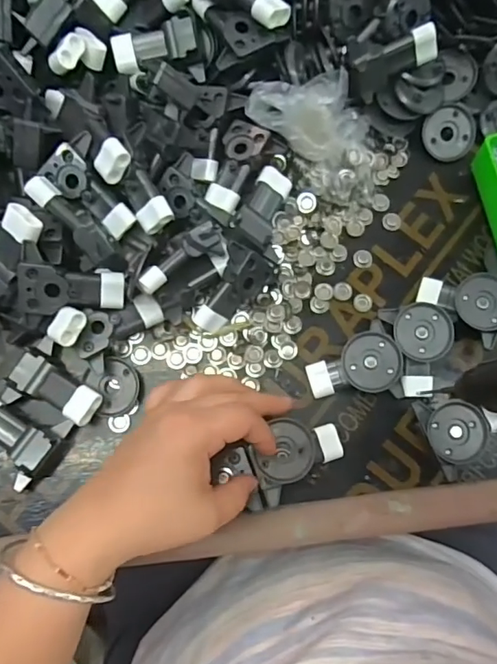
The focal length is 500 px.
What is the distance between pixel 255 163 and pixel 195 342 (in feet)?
0.46

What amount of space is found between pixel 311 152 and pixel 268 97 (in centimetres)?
5.6

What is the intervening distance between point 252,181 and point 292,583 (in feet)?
0.98

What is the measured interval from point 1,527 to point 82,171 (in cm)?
25.5

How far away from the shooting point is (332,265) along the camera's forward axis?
393mm

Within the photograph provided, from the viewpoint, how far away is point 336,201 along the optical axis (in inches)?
15.48

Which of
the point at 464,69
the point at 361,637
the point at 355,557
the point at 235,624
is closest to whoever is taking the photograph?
the point at 361,637

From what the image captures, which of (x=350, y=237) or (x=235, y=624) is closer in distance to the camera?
(x=235, y=624)

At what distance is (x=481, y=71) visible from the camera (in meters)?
0.41

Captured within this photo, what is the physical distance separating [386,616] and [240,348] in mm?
209

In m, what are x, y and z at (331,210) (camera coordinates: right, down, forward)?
(0.066, -0.094, 0.400)

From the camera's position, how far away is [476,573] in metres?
0.42

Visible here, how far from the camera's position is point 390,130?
1.342 feet

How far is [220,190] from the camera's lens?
390 mm

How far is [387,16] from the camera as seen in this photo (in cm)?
38.3

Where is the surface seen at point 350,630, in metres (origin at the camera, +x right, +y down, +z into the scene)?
(0.064, 0.186, 0.293)

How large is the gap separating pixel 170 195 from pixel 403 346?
20.2 cm

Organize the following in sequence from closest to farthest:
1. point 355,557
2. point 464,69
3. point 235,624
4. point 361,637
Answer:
point 361,637
point 235,624
point 355,557
point 464,69

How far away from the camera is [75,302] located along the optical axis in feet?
1.15

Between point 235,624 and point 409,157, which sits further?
point 409,157

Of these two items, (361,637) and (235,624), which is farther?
(235,624)

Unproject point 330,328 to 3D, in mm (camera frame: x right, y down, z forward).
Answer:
(63, -2, 382)

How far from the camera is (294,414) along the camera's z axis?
36.8 cm
